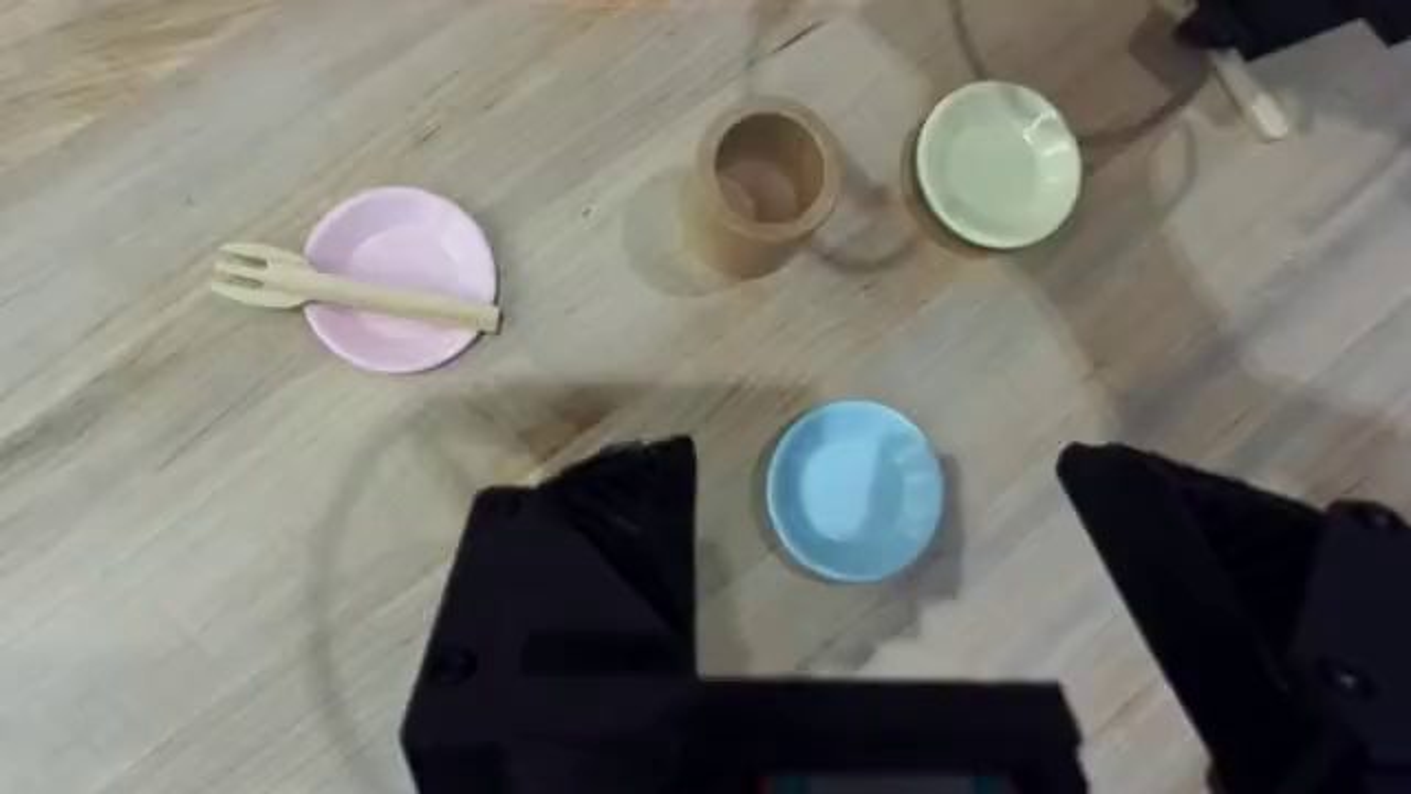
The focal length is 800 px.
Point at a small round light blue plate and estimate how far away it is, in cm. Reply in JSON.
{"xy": [856, 490], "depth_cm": 35.8}
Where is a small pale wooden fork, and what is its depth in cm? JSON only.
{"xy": [349, 294], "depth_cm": 32.7}
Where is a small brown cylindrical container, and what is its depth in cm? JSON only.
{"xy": [768, 179], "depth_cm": 35.9}
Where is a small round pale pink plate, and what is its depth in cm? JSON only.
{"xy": [400, 276], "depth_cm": 34.1}
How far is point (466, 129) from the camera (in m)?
0.35
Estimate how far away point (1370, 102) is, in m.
0.41
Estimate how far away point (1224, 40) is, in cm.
33.8
